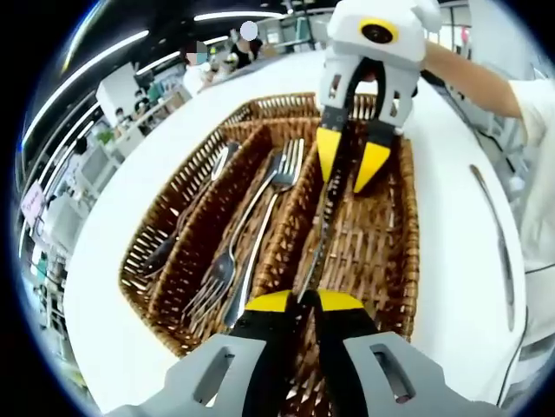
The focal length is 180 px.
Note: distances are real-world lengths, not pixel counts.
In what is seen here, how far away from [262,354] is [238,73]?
1.28 metres

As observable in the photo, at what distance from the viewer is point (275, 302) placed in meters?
0.09

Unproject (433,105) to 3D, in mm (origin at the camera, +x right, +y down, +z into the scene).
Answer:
(324, -254, 281)

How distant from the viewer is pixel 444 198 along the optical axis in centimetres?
15.4

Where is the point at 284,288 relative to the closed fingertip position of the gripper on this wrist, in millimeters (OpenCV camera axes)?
(-5, 4, 2)

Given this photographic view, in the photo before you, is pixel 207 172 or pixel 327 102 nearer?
pixel 327 102

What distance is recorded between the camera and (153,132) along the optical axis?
62.4cm

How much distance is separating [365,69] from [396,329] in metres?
0.21

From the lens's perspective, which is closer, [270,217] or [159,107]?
[270,217]

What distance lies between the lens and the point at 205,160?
0.23 meters

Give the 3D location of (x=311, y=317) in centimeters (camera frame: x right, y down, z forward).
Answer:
(1.3, 7.8, 12.4)

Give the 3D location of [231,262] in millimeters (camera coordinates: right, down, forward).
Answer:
(-58, 44, 155)

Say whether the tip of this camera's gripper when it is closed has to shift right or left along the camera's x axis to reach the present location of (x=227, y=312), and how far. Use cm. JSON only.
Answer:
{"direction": "left", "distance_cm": 5.4}

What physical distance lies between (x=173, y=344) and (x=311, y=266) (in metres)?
0.12

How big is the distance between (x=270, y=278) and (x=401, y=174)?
12.9 cm

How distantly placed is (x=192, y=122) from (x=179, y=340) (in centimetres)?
58.3

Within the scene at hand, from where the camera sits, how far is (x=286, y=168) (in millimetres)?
209

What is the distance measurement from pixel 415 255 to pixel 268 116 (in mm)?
322

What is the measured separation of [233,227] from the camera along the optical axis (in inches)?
7.15

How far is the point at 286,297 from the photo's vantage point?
10.0 cm

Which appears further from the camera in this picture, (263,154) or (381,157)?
(263,154)

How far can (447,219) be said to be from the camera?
14.1 centimetres

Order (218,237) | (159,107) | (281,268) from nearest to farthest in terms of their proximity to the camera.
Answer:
(281,268), (218,237), (159,107)

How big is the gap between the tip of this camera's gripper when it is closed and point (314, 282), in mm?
20

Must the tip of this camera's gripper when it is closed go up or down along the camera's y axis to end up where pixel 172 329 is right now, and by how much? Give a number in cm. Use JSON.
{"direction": "down", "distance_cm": 4.8}

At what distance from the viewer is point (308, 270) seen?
14.0cm

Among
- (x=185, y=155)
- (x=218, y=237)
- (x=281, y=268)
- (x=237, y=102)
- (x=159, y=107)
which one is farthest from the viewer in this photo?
(x=159, y=107)
